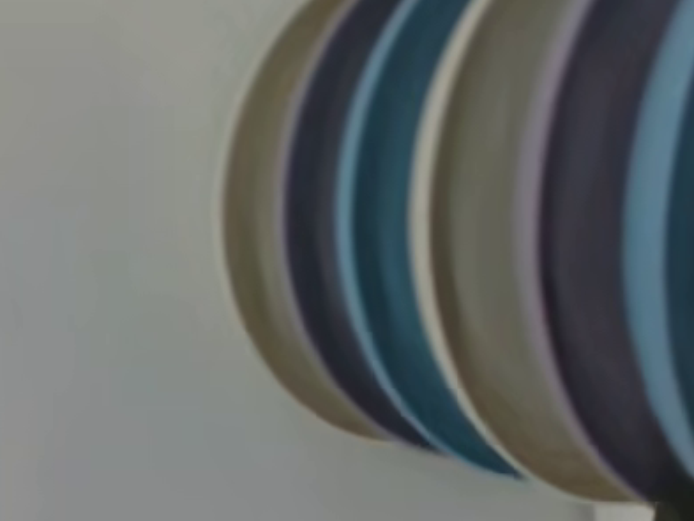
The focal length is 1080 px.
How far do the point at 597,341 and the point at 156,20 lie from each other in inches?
8.81

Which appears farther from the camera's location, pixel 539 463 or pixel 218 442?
pixel 218 442

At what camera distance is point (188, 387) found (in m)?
0.42

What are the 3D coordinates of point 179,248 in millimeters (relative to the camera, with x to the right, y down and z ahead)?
(-64, -5, 412)

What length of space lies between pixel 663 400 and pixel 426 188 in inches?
3.44

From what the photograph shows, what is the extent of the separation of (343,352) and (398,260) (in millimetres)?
47

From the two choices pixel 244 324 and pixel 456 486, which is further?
pixel 456 486

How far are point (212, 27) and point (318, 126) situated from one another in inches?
3.94

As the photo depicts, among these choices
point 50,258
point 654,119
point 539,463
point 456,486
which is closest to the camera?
point 654,119

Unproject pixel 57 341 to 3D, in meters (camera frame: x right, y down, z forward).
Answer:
(-0.104, 0.029, 0.386)

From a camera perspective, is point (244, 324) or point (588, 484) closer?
point (588, 484)

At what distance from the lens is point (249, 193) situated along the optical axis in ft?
1.23

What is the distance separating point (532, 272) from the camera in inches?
10.72

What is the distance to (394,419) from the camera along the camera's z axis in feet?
1.20

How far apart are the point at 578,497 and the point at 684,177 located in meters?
0.13

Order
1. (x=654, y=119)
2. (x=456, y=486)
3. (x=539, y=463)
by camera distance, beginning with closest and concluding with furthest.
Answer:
1. (x=654, y=119)
2. (x=539, y=463)
3. (x=456, y=486)

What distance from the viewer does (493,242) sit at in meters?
0.29

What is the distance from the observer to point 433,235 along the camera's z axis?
0.985 ft

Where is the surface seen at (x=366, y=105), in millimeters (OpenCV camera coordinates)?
(6, -47, 328)

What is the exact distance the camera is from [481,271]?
296mm

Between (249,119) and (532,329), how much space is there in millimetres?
147

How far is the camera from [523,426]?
0.31m

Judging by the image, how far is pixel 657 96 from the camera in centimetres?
25.1
